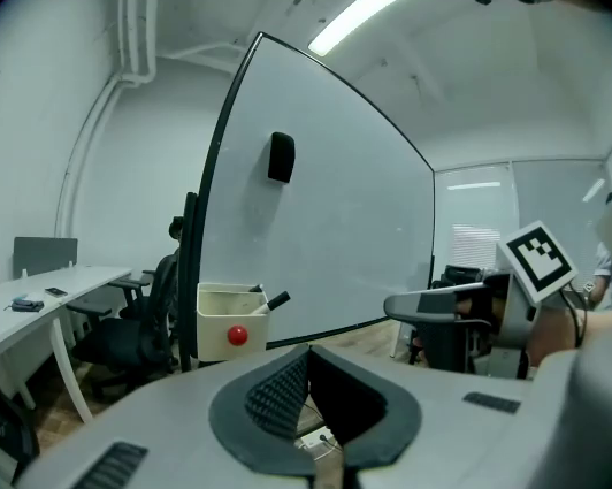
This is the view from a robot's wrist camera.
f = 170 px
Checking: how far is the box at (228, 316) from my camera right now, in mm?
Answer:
I'd say 235 mm.
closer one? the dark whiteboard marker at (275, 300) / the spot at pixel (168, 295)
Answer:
the dark whiteboard marker at (275, 300)
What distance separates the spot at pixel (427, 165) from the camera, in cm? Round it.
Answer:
Close to 92 cm.
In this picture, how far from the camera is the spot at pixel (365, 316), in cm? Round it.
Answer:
It's about 57 cm away.
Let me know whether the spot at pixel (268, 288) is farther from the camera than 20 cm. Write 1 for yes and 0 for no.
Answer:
1
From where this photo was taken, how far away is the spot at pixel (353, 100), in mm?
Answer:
I'd estimate 543 mm.
